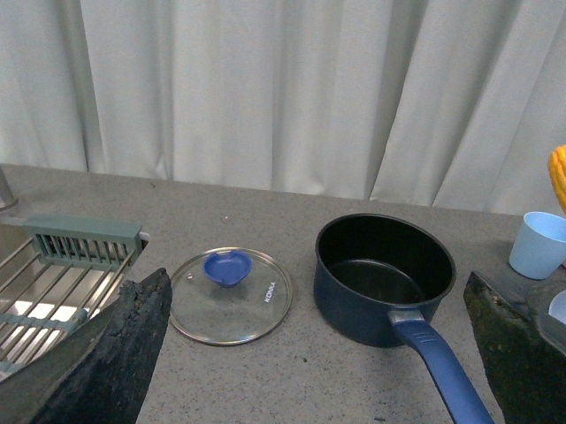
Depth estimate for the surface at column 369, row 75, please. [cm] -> The depth is 57.2 centimetres.
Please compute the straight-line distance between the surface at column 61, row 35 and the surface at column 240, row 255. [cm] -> It's about 51.3 centimetres.
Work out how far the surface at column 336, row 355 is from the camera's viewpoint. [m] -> Roughly 0.411 metres from the viewpoint.
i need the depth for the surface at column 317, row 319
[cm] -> The surface at column 317, row 319 sits about 45.4 centimetres away.
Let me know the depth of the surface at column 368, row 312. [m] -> Roughly 0.383 metres.
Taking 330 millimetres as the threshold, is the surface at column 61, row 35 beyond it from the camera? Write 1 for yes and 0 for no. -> 1
